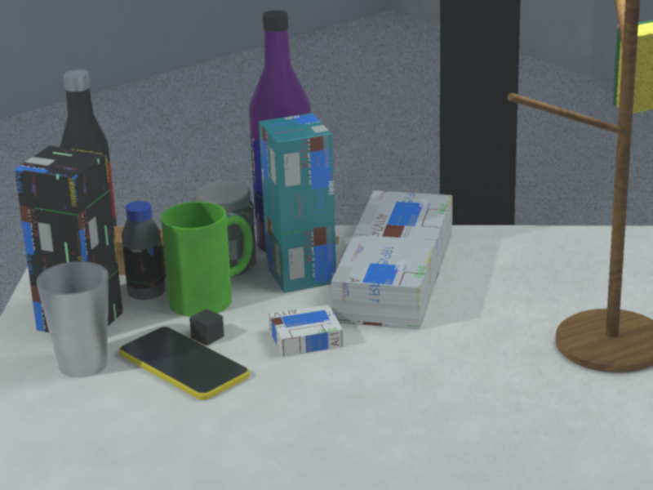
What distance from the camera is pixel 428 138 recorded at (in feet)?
14.69

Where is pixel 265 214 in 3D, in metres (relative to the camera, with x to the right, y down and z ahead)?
(-0.073, -0.037, 1.797)

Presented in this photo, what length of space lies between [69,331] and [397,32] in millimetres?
3922

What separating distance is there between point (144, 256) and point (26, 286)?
170mm

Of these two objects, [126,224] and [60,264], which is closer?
[60,264]

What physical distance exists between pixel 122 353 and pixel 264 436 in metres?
0.23

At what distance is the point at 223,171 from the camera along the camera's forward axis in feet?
14.11

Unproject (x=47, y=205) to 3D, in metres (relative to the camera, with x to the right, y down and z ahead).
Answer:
(-0.304, -0.043, 1.630)

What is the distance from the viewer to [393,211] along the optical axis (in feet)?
6.06

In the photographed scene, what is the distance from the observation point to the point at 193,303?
172.5cm

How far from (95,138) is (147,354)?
12.78 inches

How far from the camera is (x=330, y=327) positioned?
1.65 m

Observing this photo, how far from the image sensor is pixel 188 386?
1.58 metres

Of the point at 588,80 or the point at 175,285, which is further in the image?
the point at 588,80

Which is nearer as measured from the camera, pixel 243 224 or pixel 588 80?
pixel 243 224

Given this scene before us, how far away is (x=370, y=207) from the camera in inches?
73.22

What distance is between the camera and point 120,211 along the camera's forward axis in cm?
408.3

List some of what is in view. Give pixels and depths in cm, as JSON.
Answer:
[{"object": "cube", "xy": [206, 327], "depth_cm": 166.4}, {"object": "box", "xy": [393, 260], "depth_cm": 172.8}]
